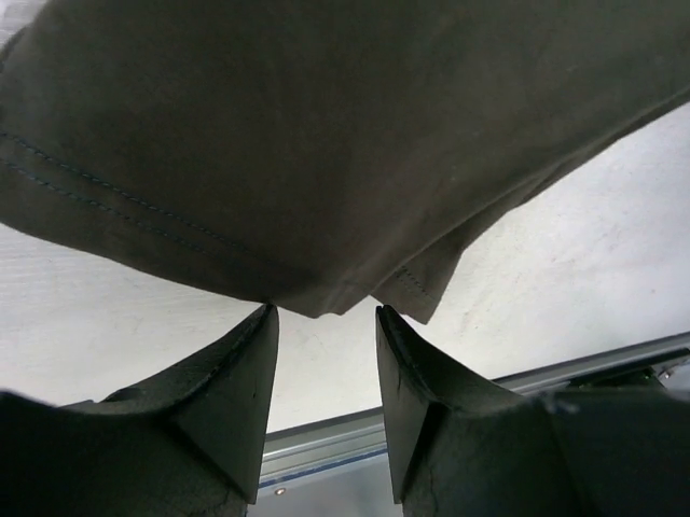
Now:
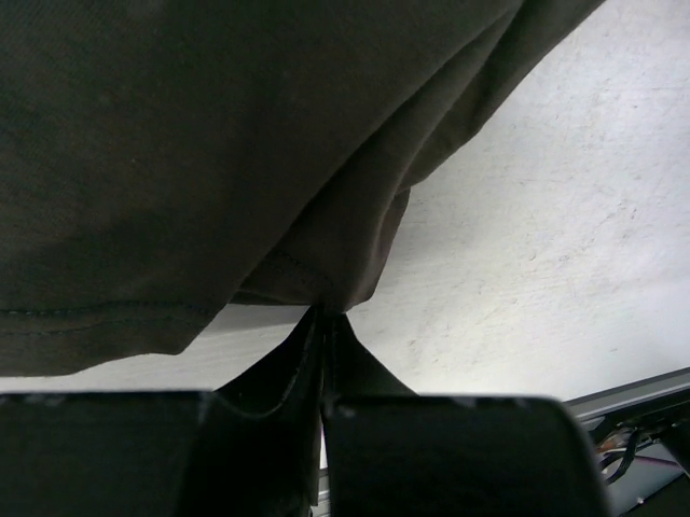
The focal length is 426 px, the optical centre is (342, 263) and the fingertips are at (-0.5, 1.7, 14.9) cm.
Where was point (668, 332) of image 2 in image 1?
[625, 315]
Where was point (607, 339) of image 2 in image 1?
[584, 318]
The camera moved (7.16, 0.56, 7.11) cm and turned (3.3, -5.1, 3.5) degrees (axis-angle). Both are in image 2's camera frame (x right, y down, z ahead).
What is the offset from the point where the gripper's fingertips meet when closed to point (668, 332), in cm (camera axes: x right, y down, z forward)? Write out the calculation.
Match in image 1: (625, 315)
Lens distortion: small
Without the rotation = (625, 315) rotated by (-3.3, 5.1, -3.5) degrees = (690, 325)
Disparity in x = 690 - 668 = 22 px
Pixels from centre = 690 - 342 = 348 px
Depth = (focal length × move right - pixels from centre × move ahead) / disparity = (426 × 7.16 - 348 × 7.11) / 22 = (3050.16 - 2474.28) / 22 = 575.88 / 22 = 26.2 cm
Right of the camera ≈ 20.4 cm
Down from the camera ≈ 4.3 cm
Offset = (right, down, depth) - fingertips = (20.4, 4.3, 26.2) - (-0.5, 1.7, 14.9) = (20.9, 2.6, 11.3) cm
Between the fingers? no
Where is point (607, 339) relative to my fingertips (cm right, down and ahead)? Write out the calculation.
Match in image 1: (584, 318)
Lens distortion: small
Without the rotation = (584, 318) rotated by (-3.3, 5.1, -3.5) degrees = (643, 330)
Disparity in x = 643 - 607 = 36 px
Pixels from centre = 643 - 342 = 301 px
Depth = (focal length × move right - pixels from centre × move ahead) / disparity = (426 × 7.16 - 301 × 7.11) / 36 = (3050.16 - 2140.11) / 36 = 910.05 / 36 = 25.3 cm
Right of the camera ≈ 16.0 cm
Down from the camera ≈ 4.6 cm
Offset = (right, down, depth) - fingertips = (16.0, 4.6, 25.3) - (-0.5, 1.7, 14.9) = (16.5, 2.9, 10.4) cm
Between the fingers? no
